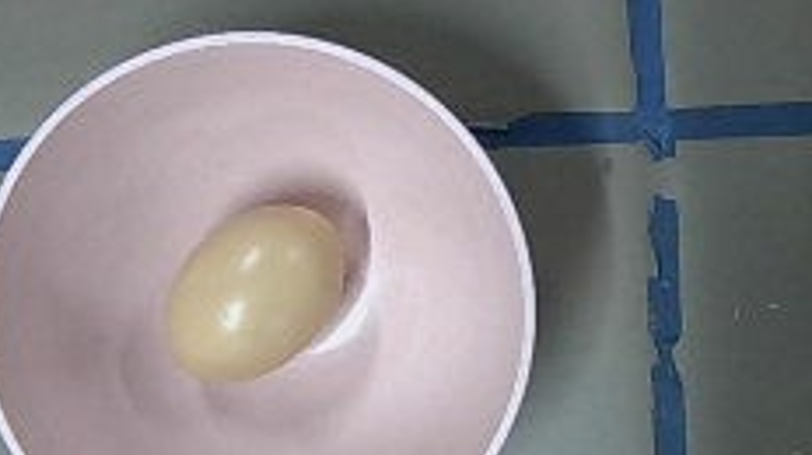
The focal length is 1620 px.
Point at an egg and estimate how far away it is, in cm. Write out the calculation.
Pixel: (260, 281)
Opposite edges: (183, 365), (327, 222)
Size in pixels = sqrt((327 - 183)^2 + (365 - 222)^2) = 203 px
Real size: about 5.7 cm
Distance from the camera = focal length * real size / size in pixels = 1620 * 5.7 / 203 = 45.5 cm
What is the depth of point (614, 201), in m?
0.494
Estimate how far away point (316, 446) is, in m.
0.484
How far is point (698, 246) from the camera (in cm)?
49.4
